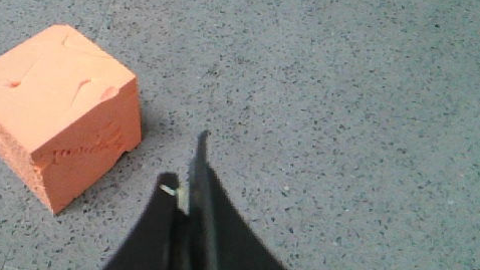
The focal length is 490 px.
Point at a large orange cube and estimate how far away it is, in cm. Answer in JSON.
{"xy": [55, 102], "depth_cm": 23.3}
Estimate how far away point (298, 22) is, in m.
0.361
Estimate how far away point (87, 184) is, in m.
0.267
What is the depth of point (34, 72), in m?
0.245
